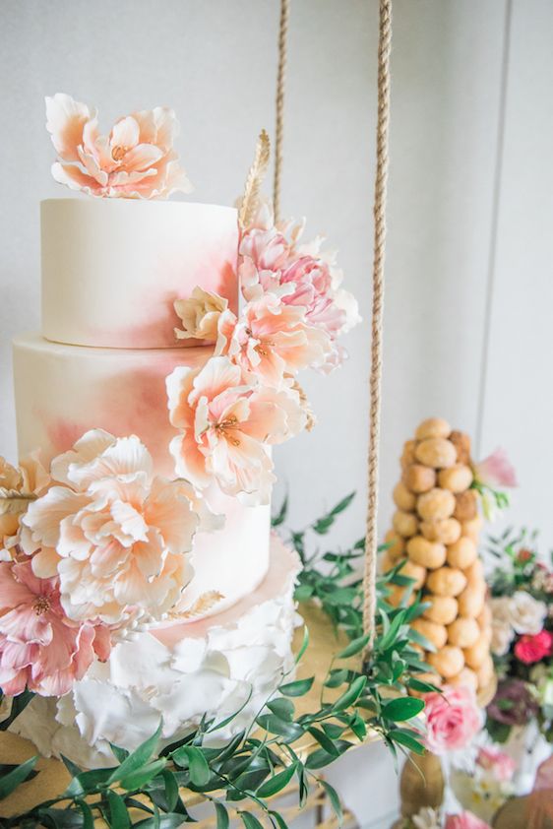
Prompt: Quick check: the sugar flower located at (112, 532) wider than 12 inches? Yes or no?
Response: no

Prompt: How long do you think the textured white cake tier located at (176, 676) is?
Response: roughly 9.6 inches

Prompt: Which has the larger distance to the camera, the textured white cake tier located at (176, 676) or the floral arrangement located at (522, 636)?
Response: the floral arrangement

